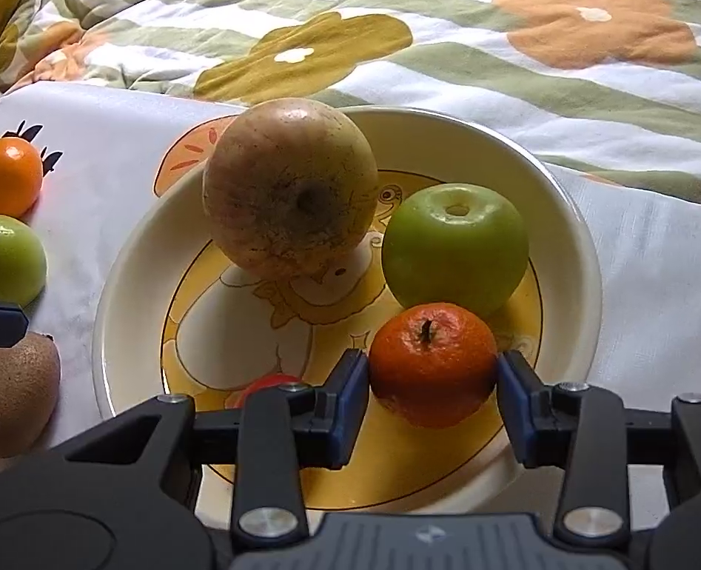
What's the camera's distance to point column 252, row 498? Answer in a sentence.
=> The camera is 6.8 centimeters from point column 252, row 498.
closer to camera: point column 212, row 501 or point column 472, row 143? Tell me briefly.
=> Should be point column 212, row 501.
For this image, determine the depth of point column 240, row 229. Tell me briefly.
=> Approximately 20.3 centimeters.
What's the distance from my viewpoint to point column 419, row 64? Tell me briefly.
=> Maybe 62.1 centimeters.
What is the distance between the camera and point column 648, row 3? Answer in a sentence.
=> I'd estimate 62.6 centimeters.
